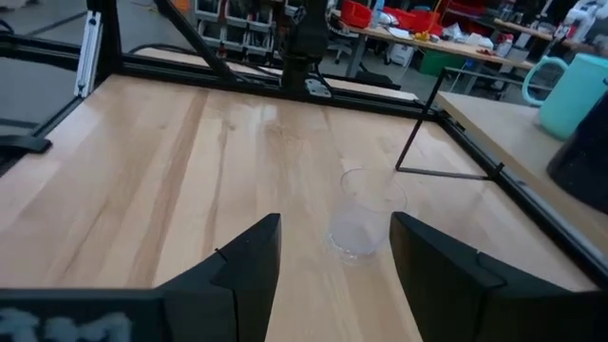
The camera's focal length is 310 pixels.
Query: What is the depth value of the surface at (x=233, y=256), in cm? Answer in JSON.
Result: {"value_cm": 7.0}
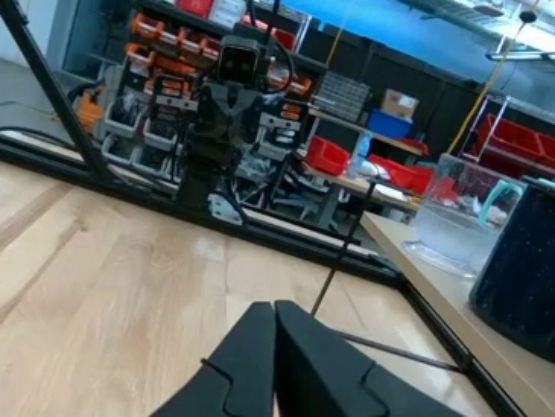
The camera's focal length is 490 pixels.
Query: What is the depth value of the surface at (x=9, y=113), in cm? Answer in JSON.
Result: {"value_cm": 344.4}
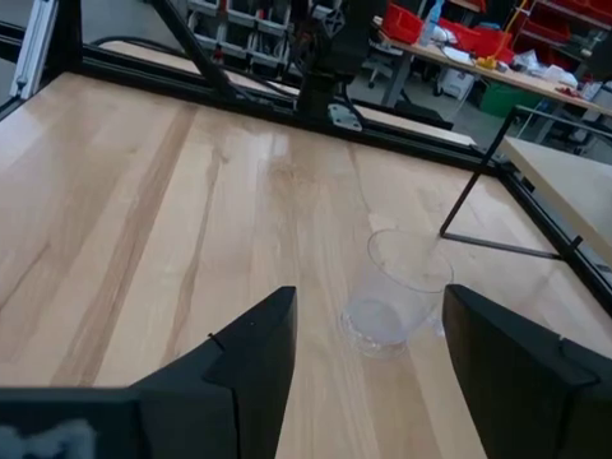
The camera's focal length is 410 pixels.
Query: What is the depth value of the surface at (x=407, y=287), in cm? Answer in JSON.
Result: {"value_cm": 28.9}
